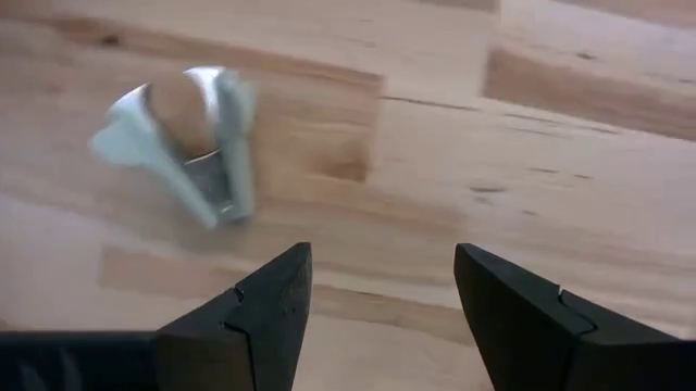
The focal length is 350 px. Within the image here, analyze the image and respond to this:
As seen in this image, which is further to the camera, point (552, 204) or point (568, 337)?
point (552, 204)

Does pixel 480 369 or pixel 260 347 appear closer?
pixel 260 347

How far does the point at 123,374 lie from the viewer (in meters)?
0.036

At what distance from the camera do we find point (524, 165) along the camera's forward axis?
0.160 metres

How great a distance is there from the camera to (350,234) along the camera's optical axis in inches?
6.21

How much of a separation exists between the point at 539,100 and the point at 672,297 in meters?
0.122

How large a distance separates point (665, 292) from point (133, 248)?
25.3 cm

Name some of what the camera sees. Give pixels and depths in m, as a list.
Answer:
- staple remover (235, 141): 0.140 m

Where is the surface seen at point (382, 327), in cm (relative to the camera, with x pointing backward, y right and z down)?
(-16.4, 1.5, 6.0)

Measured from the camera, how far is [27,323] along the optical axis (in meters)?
0.152

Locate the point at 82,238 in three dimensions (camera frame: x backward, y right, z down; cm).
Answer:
(-14.9, -11.5, 1.7)

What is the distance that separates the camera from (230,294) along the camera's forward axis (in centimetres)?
7.1

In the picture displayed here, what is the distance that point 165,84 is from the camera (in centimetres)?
14.4

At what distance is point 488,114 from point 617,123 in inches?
2.43

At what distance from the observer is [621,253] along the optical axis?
0.554 feet

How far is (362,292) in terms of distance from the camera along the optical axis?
0.162m

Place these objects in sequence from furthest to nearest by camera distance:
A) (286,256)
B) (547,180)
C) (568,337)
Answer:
(547,180) > (286,256) > (568,337)

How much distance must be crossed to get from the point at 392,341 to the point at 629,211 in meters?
0.129
